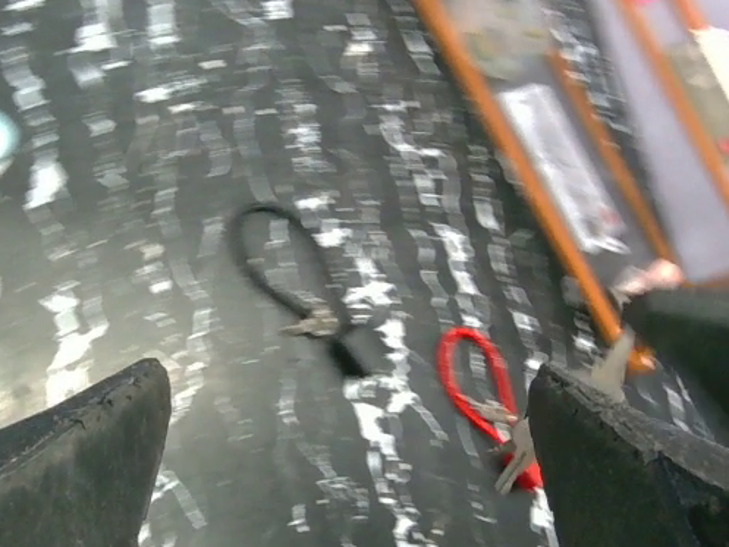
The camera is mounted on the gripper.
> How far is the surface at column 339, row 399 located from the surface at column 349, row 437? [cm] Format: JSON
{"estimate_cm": 2.6}
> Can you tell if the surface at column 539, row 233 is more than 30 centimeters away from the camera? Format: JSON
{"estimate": true}
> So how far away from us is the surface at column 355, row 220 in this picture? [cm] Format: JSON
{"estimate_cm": 48.2}
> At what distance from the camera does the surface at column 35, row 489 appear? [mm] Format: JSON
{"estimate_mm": 85}
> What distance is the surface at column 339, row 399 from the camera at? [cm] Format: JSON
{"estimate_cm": 42.3}
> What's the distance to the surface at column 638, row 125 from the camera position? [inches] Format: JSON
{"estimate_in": 32.8}
